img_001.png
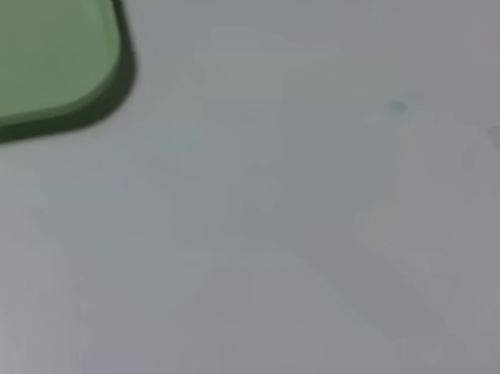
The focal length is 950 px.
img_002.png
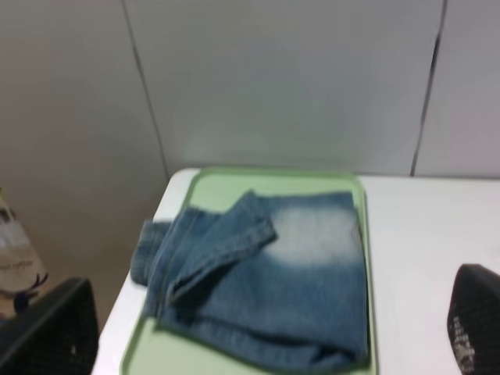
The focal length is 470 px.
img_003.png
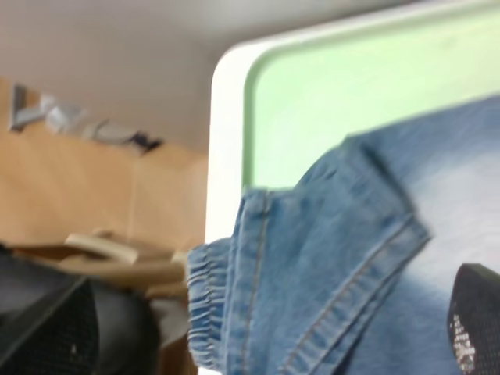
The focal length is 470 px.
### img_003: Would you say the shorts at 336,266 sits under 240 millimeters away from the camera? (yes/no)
no

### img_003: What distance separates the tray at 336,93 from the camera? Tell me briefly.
388 millimeters, roughly.

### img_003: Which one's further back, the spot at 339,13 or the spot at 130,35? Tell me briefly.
The spot at 130,35 is the more distant one.

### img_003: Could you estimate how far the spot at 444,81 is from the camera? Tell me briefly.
It's roughly 351 millimeters from the lens.

